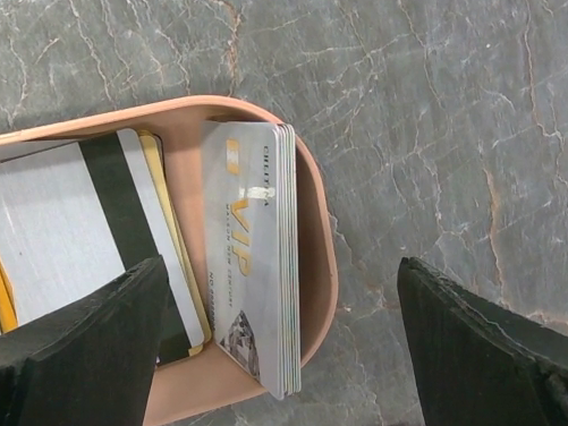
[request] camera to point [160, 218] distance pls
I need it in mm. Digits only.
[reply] 175
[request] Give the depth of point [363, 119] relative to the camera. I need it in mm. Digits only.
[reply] 204
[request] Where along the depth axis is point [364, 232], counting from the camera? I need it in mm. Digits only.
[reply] 214
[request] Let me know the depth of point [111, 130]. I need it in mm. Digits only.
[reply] 162
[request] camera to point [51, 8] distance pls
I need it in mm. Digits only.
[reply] 167
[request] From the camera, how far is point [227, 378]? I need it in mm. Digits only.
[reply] 177
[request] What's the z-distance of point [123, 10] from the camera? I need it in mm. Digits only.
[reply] 173
